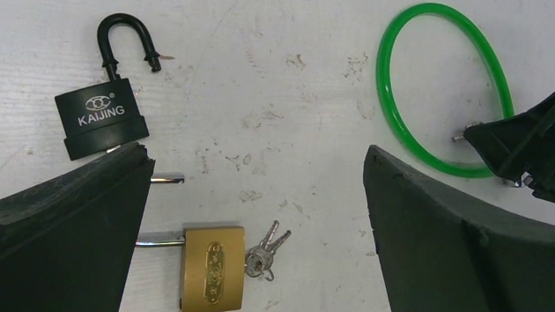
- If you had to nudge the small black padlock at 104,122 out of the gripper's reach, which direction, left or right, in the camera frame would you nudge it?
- left
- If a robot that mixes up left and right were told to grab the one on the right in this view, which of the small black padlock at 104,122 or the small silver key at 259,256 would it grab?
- the small black padlock
